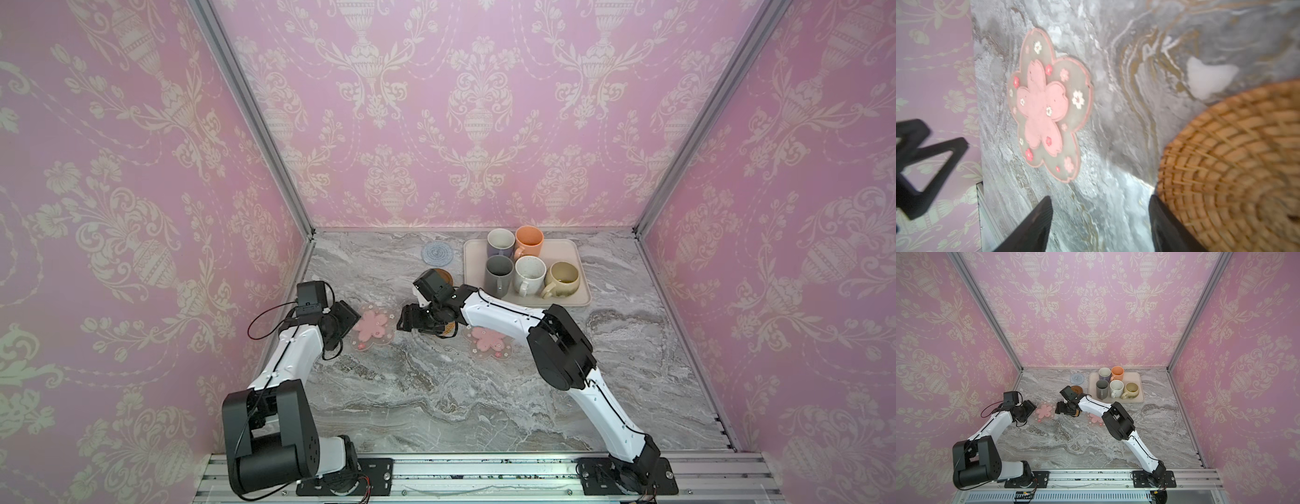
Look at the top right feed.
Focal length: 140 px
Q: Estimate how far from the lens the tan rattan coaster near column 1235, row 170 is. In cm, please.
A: 6.5
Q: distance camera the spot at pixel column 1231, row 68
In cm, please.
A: 6.6
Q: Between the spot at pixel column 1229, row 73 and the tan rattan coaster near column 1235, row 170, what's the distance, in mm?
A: 42
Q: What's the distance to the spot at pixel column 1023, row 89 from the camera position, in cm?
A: 18.1
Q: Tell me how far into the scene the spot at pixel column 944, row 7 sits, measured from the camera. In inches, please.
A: 10.9
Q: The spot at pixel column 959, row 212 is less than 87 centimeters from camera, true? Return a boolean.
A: true
